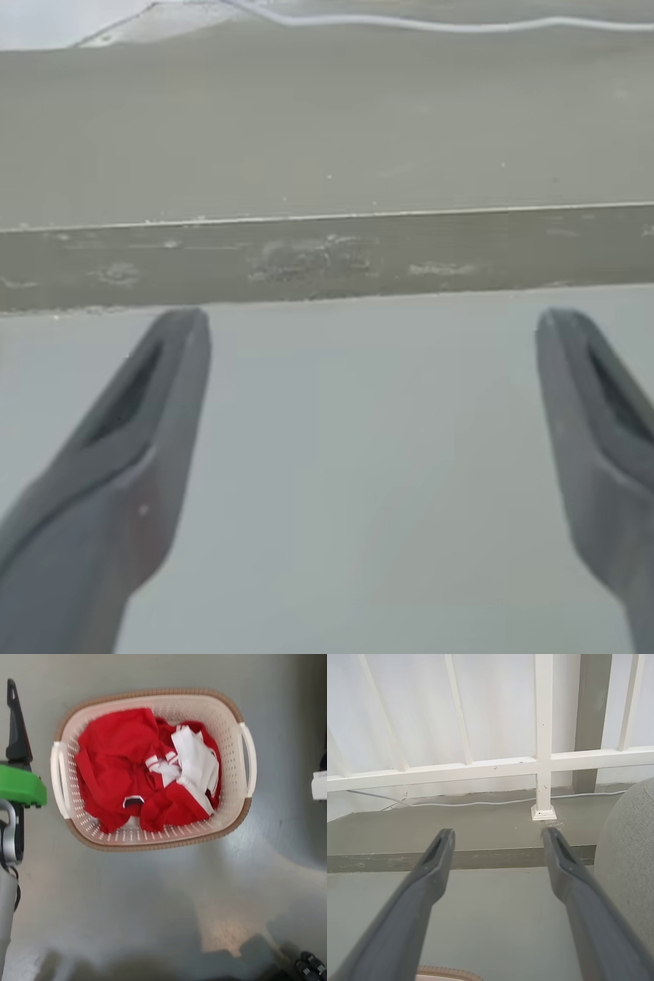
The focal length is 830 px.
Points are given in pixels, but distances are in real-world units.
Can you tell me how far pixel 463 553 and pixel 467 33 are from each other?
458 millimetres

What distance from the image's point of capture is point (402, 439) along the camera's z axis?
51.6 centimetres

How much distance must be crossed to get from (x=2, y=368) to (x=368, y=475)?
0.262 m

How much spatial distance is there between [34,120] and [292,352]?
0.280 metres

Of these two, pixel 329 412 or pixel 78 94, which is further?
pixel 78 94

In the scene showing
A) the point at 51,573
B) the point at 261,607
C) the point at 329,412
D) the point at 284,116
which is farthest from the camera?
the point at 284,116

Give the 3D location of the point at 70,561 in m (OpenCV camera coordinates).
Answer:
(-0.023, 0.021, 0.075)

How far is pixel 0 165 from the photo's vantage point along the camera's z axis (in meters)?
0.604

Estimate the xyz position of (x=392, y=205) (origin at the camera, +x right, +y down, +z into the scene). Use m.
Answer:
(0.044, -0.082, 0.552)

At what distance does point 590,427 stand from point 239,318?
511mm

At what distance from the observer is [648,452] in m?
0.084

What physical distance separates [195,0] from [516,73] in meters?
0.315

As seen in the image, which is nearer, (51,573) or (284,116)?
(51,573)

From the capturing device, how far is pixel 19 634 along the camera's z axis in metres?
0.068

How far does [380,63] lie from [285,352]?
27.3cm

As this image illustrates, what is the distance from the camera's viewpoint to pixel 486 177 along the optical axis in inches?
22.46

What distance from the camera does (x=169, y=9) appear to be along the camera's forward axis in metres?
0.762

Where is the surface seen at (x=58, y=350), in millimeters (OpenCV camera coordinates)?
(-185, 15, 578)

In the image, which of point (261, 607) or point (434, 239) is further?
point (434, 239)

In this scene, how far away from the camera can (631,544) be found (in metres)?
0.083

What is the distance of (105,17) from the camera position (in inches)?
29.60

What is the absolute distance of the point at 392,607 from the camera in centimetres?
44.5

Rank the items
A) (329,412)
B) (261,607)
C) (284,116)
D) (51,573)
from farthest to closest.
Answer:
1. (284,116)
2. (329,412)
3. (261,607)
4. (51,573)
